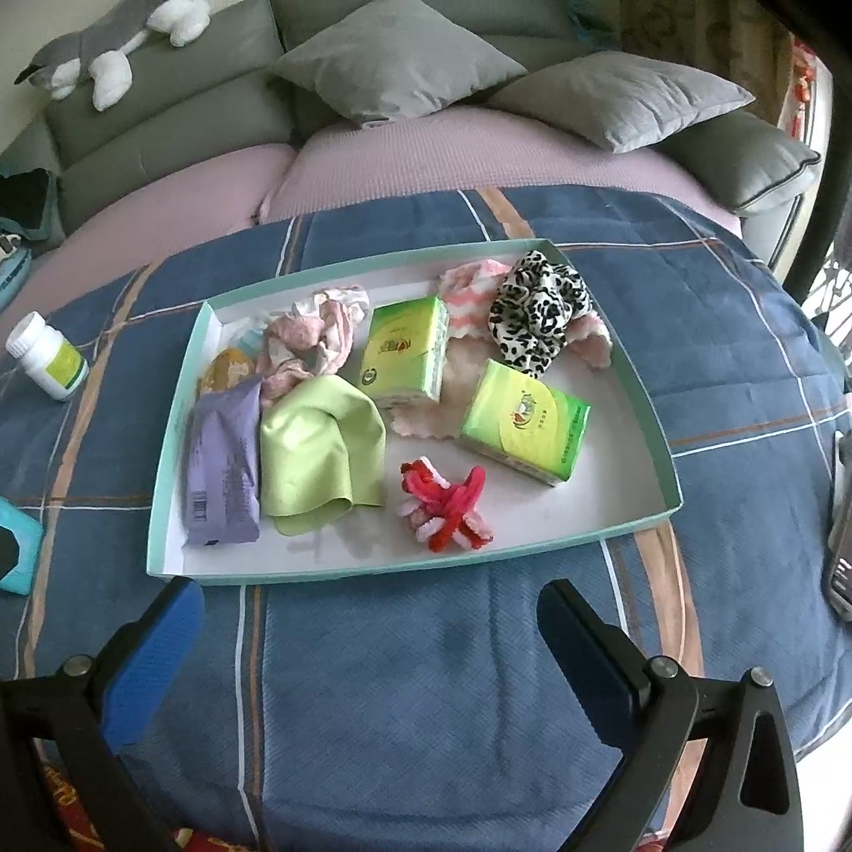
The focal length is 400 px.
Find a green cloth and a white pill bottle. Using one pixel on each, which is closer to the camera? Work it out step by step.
Green cloth: pixel (324, 453), depth ~ 22.6 cm
White pill bottle: pixel (49, 358), depth ~ 30.8 cm
Compare the depths: 22.6 < 30.8
Closer: green cloth
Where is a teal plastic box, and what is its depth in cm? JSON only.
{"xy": [23, 533], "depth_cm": 24.9}
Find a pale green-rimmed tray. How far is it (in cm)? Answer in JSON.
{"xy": [645, 420], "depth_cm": 18.8}
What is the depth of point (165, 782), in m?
0.16
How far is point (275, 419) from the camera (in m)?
0.21
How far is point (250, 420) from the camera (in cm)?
22.3
